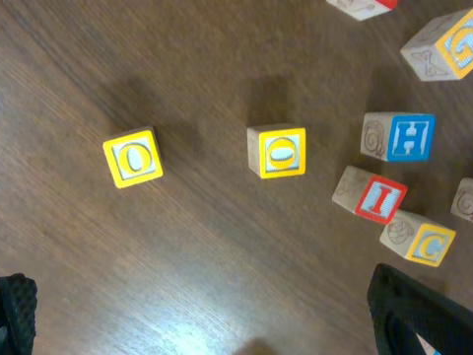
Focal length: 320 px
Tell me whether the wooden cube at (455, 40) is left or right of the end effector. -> right
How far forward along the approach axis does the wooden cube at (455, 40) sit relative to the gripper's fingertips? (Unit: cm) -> approximately 14.1 cm
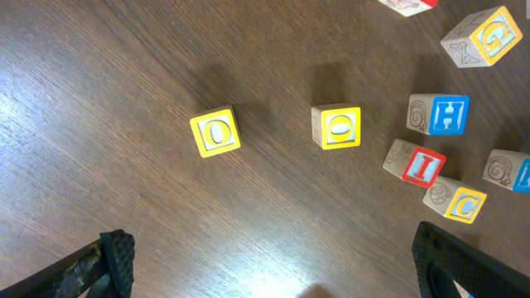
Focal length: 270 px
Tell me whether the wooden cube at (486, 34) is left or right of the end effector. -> right
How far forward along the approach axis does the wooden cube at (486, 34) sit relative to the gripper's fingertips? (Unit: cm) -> approximately 14.1 cm
